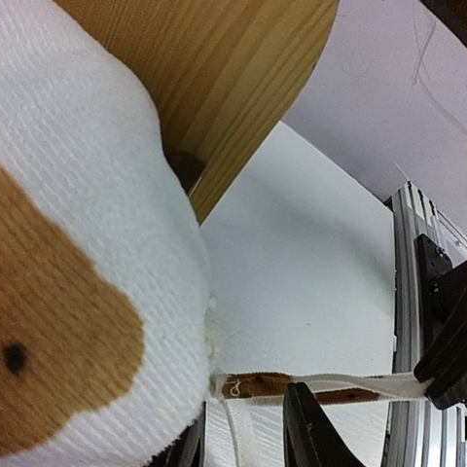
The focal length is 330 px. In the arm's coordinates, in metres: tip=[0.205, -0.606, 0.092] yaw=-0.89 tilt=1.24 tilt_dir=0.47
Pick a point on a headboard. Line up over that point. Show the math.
Headboard: at (223, 65)
Where the gripper would land: (166, 423)
Error right in the image ≈ -0.042 m, after correcting for the viewing angle (in raw pixels, the point is right of the landing spot)
Error up in the image ≈ 0.070 m
Image right, in the arm's axes = (cos(yaw), sin(yaw)) = (cos(-0.89), sin(-0.89)) = (0.629, -0.777)
Image up, in the arm's axes = (-sin(yaw), cos(yaw)) = (0.777, 0.629)
Move = error right × image right + error up × image up = -0.042 × (0.629, -0.777) + 0.070 × (0.777, 0.629) = (0.028, 0.077) m
New position = tip + move = (0.205, -0.606) + (0.028, 0.077) = (0.233, -0.529) m
Distance to move = √(0.028² + 0.077²) = 0.082 m
Lined up to begin with (within 0.02 m)? 0.082 ≥ 0.02, so no
